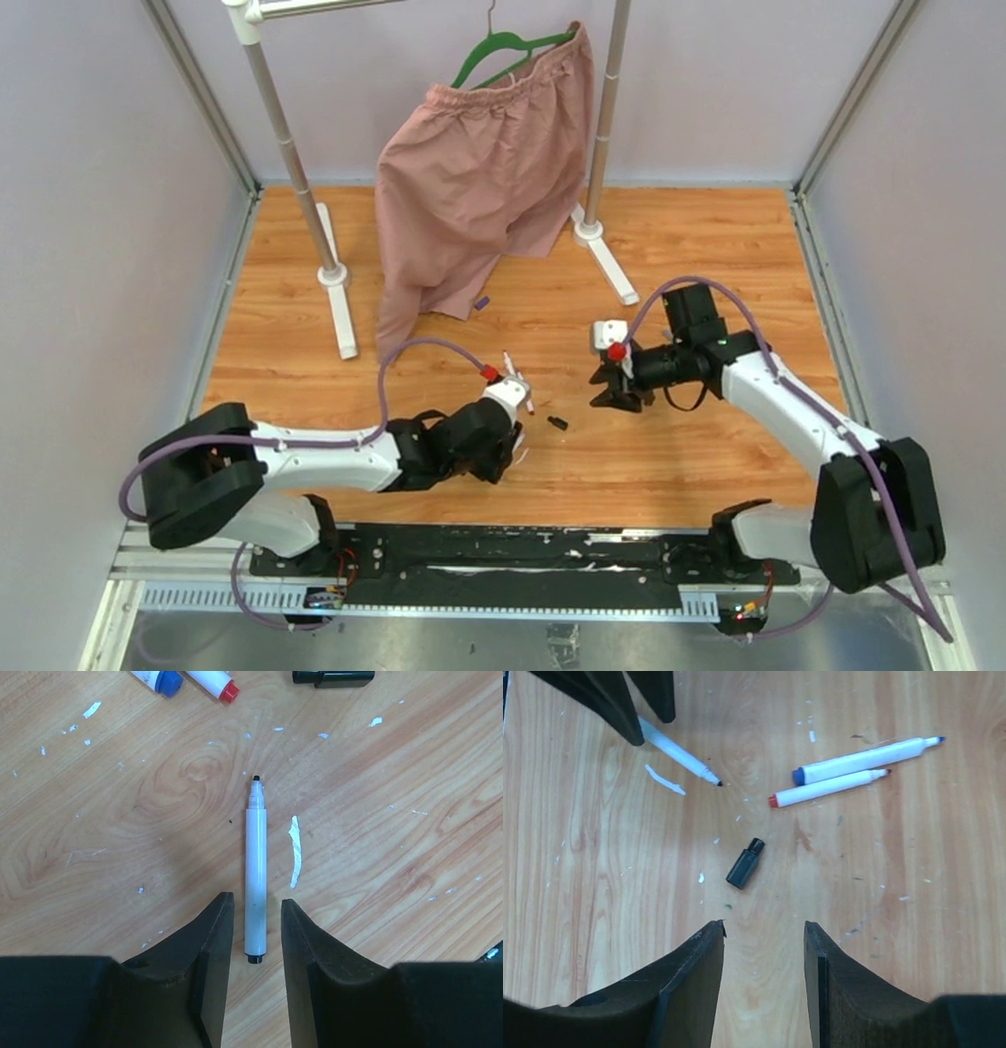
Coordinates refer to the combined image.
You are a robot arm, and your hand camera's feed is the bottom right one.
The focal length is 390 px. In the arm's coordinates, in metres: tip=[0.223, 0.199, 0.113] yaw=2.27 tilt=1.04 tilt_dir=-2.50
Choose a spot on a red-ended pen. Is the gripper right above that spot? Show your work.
Red-ended pen: pixel (829, 787)
Going straight down, the gripper lands at: (753, 938)
Offset right in the picture ≈ 0.049 m
Offset up in the picture ≈ 0.100 m
Picture right, in the arm's axes = (cos(yaw), sin(yaw)) = (cos(2.27), sin(2.27)) = (-0.644, 0.765)
Picture up, in the arm's axes = (-sin(yaw), cos(yaw)) = (-0.765, -0.644)
Move = offset right × picture right + offset up × picture up = 0.049 × (-0.644, 0.765) + 0.100 × (-0.765, -0.644) = (-0.108, -0.027) m
Goal = tip + move = (0.223, 0.199) + (-0.108, -0.027) = (0.115, 0.172) m
Length of the move = √((-0.108)² + (-0.027)²) = 0.111 m
Lined up (within 0.02 m)? 0.111 ≥ 0.02, so no
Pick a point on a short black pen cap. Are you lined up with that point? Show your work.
Short black pen cap: pixel (744, 863)
Going straight down, the gripper lands at: (753, 938)
Offset right in the picture ≈ -0.006 m
Offset up in the picture ≈ 0.047 m
Picture right, in the arm's axes = (cos(yaw), sin(yaw)) = (cos(2.27), sin(2.27)) = (-0.644, 0.765)
Picture up, in the arm's axes = (-sin(yaw), cos(yaw)) = (-0.765, -0.644)
Move = offset right × picture right + offset up × picture up = -0.006 × (-0.644, 0.765) + 0.047 × (-0.765, -0.644) = (-0.032, -0.035) m
Goal = tip + move = (0.223, 0.199) + (-0.032, -0.035) = (0.191, 0.164) m
Length of the move = √((-0.032)² + (-0.035)²) = 0.047 m
Lined up (within 0.02 m)? 0.047 ≥ 0.02, so no
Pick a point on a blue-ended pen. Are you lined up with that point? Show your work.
Blue-ended pen: pixel (867, 758)
Going straight down, the gripper lands at: (753, 938)
Offset right in the picture ≈ 0.074 m
Offset up in the picture ≈ 0.121 m
Picture right, in the arm's axes = (cos(yaw), sin(yaw)) = (cos(2.27), sin(2.27)) = (-0.644, 0.765)
Picture up, in the arm's axes = (-sin(yaw), cos(yaw)) = (-0.765, -0.644)
Move = offset right × picture right + offset up × picture up = 0.074 × (-0.644, 0.765) + 0.121 × (-0.765, -0.644) = (-0.140, -0.021) m
Goal = tip + move = (0.223, 0.199) + (-0.140, -0.021) = (0.083, 0.178) m
Length of the move = √((-0.140)² + (-0.021)²) = 0.142 m
Lined up (within 0.02 m)? 0.142 ≥ 0.02, so no
